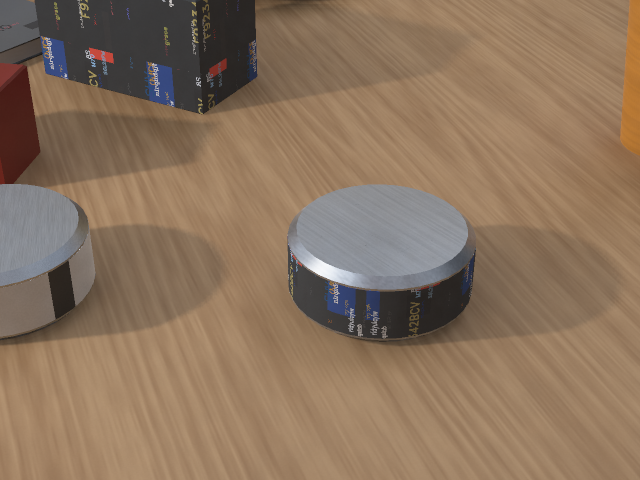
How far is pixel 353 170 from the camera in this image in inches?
23.22

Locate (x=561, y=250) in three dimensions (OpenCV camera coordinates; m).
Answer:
(0.120, 0.005, 0.522)

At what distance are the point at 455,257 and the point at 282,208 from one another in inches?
5.10

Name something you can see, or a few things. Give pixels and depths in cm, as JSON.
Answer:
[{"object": "can", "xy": [381, 262], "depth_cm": 45.1}]

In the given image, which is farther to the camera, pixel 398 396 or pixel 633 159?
pixel 633 159

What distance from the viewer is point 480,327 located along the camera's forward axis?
18.52 inches

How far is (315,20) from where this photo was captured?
779 mm

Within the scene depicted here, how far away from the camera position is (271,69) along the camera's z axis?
705 millimetres

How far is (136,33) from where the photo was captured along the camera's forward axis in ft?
2.104

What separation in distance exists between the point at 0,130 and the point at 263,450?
0.816 feet

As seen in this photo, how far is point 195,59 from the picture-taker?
62.8cm

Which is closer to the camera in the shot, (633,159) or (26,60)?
(633,159)

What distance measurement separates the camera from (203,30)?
623 mm

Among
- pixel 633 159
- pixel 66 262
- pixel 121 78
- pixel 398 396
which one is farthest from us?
pixel 121 78

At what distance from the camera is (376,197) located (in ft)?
1.629

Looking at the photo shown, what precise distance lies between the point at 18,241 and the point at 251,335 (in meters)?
0.110

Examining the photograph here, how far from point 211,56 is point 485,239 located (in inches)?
8.43

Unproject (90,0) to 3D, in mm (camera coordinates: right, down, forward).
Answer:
(-141, -147, 647)
